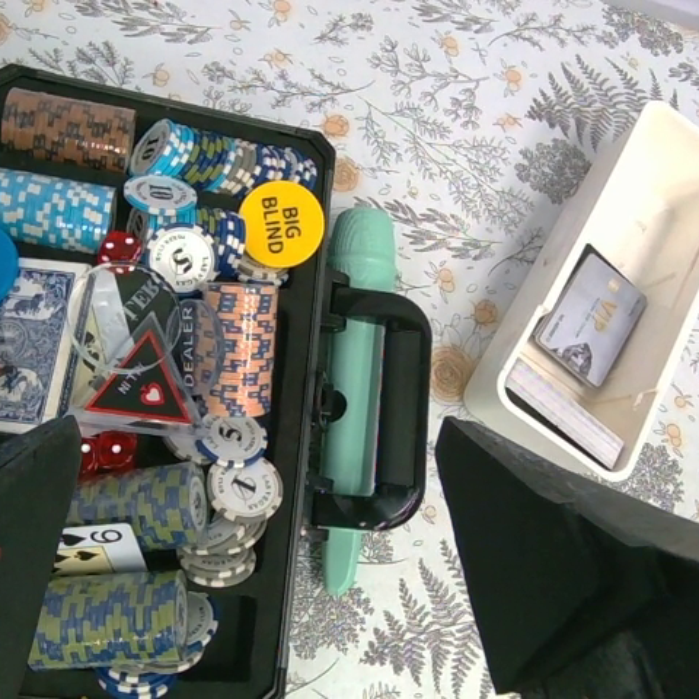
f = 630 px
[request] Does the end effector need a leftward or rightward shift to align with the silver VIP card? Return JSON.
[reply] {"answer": "right"}
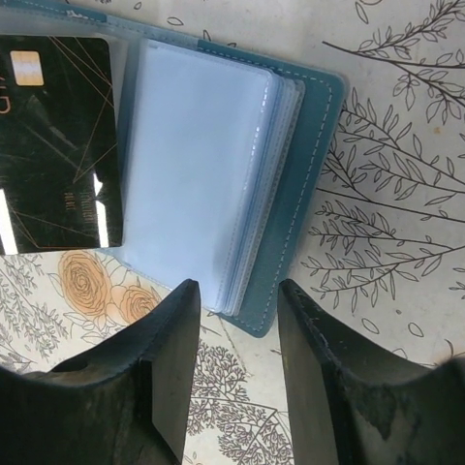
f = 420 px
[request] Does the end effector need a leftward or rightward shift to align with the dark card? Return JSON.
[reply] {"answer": "left"}
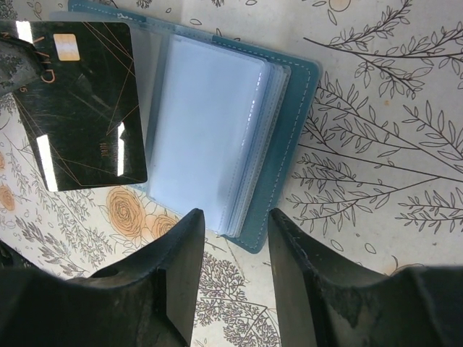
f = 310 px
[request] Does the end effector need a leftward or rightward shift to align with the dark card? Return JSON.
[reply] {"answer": "left"}
